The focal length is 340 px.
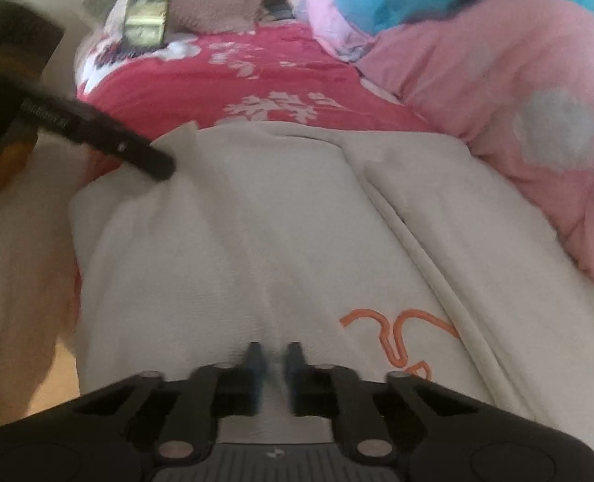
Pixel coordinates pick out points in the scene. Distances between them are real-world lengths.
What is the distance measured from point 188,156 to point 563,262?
37.4cm

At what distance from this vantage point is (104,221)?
206 mm

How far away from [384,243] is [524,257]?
14.1cm

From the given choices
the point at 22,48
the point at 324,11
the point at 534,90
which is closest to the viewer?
the point at 22,48

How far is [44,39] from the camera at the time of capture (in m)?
0.178

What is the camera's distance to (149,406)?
0.068m

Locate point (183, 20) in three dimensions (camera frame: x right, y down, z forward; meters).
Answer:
(-0.192, -0.399, 0.492)

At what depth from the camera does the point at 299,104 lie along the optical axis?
1.210 ft

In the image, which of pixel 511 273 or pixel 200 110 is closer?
pixel 511 273

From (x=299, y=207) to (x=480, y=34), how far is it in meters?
0.295

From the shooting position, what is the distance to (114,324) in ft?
0.501

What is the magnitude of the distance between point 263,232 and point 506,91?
11.98 inches

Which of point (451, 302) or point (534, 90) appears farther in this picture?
point (534, 90)

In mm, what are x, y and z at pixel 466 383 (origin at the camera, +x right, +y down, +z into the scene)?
(102, 82, 171)

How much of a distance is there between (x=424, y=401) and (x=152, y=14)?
61.9 centimetres

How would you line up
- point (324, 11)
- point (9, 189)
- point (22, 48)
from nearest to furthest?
point (22, 48), point (9, 189), point (324, 11)

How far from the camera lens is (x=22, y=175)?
21.7 centimetres

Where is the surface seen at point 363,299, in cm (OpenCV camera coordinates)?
(4.0, 3.4, 19.7)

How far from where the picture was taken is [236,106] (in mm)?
333

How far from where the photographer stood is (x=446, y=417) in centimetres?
6.2

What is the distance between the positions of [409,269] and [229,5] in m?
0.635

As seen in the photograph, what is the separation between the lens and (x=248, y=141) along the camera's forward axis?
0.892 ft

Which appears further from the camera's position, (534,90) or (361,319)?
(534,90)
